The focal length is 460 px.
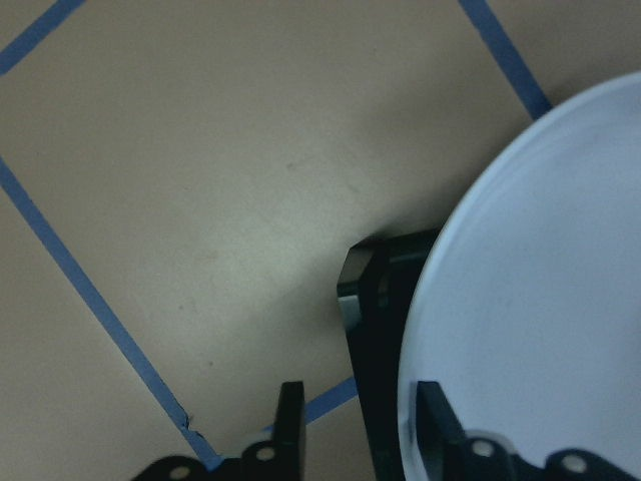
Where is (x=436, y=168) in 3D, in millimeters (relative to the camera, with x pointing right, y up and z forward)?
(53, 34, 218)

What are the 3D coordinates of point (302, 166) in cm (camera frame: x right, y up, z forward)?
(-1.0, 3.7, 22.4)

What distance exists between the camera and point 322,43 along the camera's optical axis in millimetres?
215

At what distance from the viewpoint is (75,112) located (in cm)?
23.3

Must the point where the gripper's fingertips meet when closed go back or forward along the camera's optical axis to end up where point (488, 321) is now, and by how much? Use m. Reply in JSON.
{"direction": "forward", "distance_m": 0.031}

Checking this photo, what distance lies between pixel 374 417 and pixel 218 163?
0.455 ft

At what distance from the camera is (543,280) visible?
0.196 meters

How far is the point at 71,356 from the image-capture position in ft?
0.835

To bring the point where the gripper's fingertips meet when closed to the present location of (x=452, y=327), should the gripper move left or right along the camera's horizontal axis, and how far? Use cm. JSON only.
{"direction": "right", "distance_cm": 3.8}

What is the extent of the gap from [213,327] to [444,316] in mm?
124

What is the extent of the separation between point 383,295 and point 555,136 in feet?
0.280

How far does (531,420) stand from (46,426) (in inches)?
10.09

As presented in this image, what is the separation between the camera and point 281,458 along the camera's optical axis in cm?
11.1

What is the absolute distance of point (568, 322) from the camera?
0.659 ft

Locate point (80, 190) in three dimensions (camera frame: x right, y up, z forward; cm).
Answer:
(-12.5, 2.7, 23.9)

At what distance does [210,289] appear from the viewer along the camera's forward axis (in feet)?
0.787

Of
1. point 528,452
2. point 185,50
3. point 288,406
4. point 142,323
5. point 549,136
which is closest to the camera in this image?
point 288,406

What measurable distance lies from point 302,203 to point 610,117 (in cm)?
13.2

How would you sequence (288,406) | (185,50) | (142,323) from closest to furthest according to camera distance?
(288,406), (185,50), (142,323)

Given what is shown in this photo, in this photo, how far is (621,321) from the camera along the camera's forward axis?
0.202m

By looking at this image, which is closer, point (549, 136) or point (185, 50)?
point (549, 136)

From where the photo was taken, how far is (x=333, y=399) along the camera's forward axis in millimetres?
242

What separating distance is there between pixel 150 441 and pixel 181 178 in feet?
0.480

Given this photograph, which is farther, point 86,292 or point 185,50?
point 86,292

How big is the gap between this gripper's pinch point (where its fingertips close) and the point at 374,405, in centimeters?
0.5

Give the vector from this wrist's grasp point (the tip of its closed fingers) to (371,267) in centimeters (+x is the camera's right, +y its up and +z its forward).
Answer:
(0.6, 4.8, 1.7)

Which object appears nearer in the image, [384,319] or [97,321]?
[384,319]
